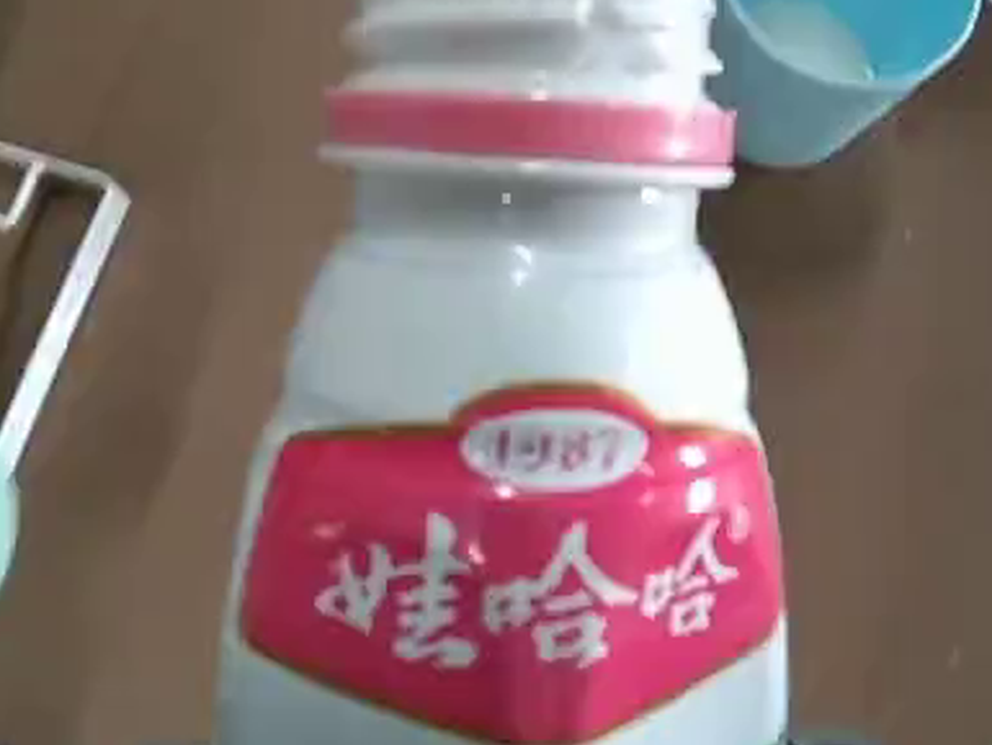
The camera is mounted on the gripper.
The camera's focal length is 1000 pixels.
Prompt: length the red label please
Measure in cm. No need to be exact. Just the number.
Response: 5

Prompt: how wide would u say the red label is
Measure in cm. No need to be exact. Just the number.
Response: 3

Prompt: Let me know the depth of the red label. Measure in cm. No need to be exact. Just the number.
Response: 8

